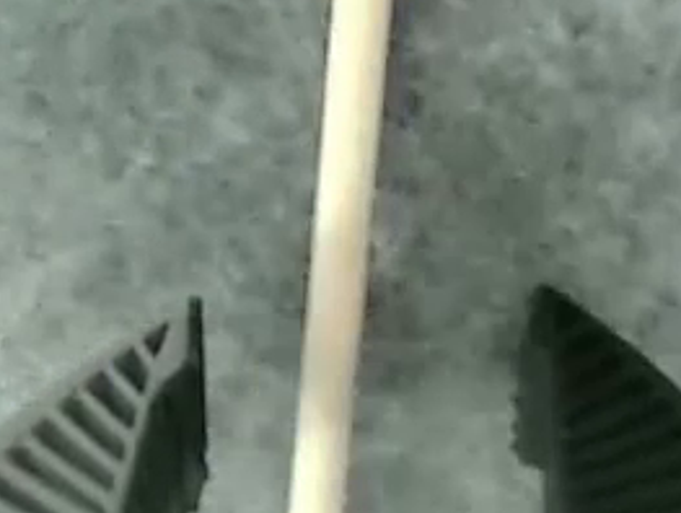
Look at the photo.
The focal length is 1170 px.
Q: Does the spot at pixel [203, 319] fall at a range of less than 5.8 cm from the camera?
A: no
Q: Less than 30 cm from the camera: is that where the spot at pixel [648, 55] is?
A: yes
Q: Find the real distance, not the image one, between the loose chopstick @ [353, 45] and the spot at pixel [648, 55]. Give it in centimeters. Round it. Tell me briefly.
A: Around 3 cm, point to point.
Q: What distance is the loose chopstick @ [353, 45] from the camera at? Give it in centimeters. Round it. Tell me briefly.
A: The depth is 13 cm.
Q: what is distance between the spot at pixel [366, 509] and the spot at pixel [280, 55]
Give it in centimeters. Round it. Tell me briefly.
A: It's about 5 cm.
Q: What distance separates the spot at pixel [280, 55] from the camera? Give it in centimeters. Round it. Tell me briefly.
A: The spot at pixel [280, 55] sits about 13 cm away.
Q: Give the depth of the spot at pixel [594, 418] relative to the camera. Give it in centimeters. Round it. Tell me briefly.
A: The spot at pixel [594, 418] sits about 11 cm away.
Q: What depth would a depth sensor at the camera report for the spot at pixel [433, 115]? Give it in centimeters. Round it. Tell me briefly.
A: It's 13 cm away.
